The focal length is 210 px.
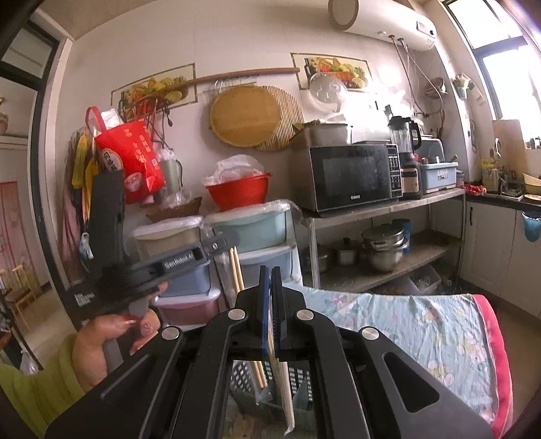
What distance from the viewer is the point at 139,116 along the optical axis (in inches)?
37.30

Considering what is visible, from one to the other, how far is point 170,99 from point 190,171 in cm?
45.6

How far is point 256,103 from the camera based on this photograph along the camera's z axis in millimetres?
1014

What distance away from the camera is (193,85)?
971mm

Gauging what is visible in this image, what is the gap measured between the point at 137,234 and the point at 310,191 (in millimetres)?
738

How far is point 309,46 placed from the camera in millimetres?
1024

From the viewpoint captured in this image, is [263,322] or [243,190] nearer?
[263,322]

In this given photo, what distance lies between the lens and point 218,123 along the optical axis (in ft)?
3.29

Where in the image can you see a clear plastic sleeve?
(285, 389)

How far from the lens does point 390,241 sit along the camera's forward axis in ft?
2.90

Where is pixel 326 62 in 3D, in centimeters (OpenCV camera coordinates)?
(36.7, -102.6, 105.8)

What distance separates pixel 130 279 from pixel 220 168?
800 millimetres

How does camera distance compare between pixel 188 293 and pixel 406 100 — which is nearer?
pixel 188 293

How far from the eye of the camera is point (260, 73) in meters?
1.01

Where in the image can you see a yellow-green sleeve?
[38,389]

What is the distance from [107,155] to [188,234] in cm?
54.9

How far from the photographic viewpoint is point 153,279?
126 millimetres

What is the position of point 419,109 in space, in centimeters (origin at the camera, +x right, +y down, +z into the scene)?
(116.9, -86.5, 117.7)

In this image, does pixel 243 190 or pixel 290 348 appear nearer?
pixel 290 348

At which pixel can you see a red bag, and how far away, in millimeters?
(133,160), 791 millimeters

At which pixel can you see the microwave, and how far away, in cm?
(350, 176), 81.7 cm
